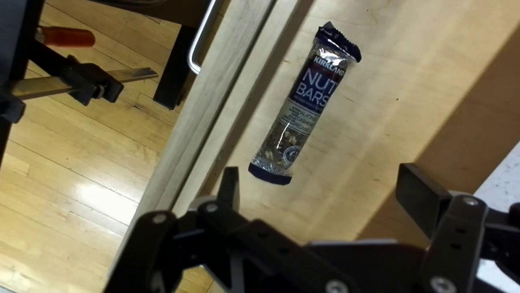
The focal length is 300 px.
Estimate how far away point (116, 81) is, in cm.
29.9
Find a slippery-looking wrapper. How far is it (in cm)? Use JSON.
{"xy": [334, 52], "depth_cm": 26.0}
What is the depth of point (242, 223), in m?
0.102
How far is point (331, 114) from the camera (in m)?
0.291
